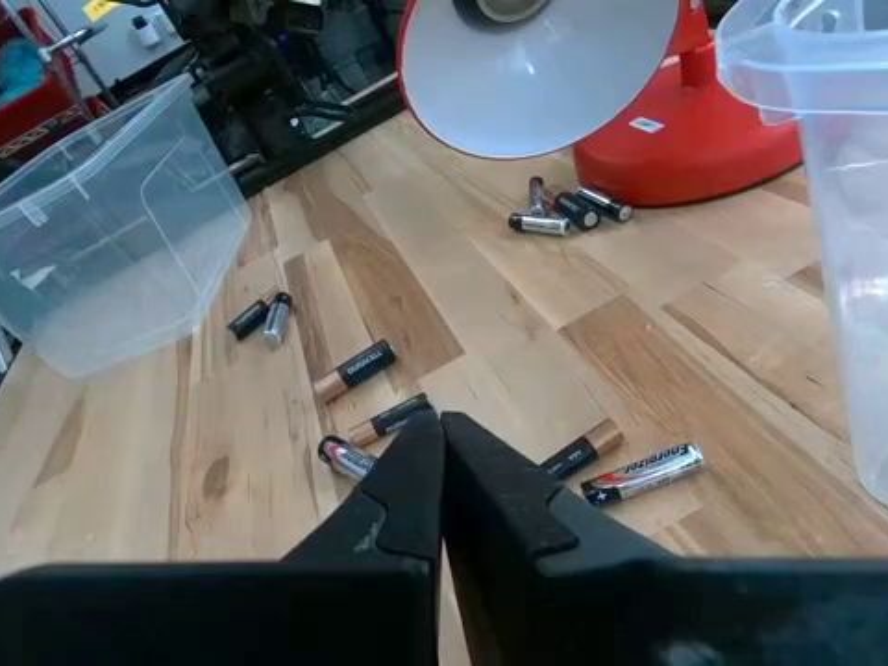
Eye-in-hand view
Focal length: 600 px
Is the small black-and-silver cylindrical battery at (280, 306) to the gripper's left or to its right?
Left.

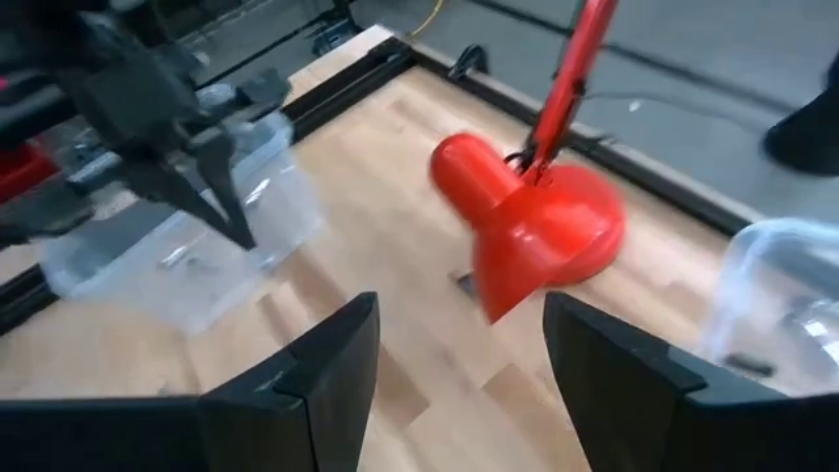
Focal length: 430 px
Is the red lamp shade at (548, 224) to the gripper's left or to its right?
Right.

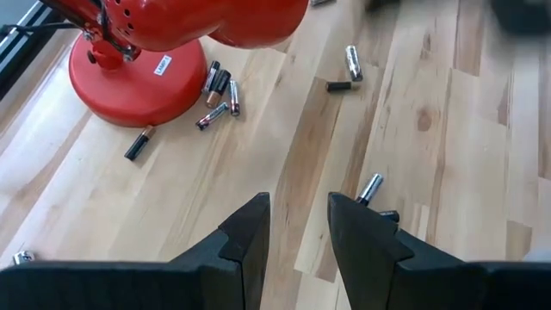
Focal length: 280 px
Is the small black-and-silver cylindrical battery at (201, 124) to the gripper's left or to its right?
Left.

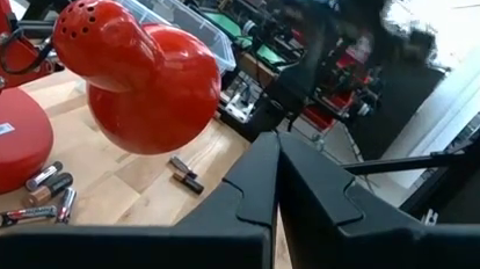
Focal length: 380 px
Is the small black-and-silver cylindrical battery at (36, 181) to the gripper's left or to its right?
Left.

